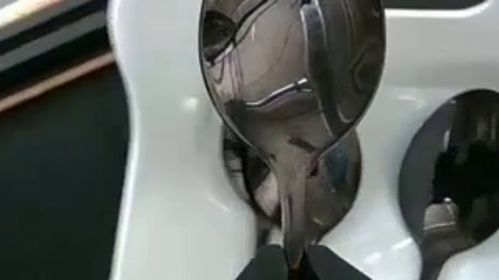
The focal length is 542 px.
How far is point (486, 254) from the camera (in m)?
0.18
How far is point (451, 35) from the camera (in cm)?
16.5
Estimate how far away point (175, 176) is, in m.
0.18
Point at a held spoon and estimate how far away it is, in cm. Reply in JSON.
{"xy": [291, 24], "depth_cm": 10.3}
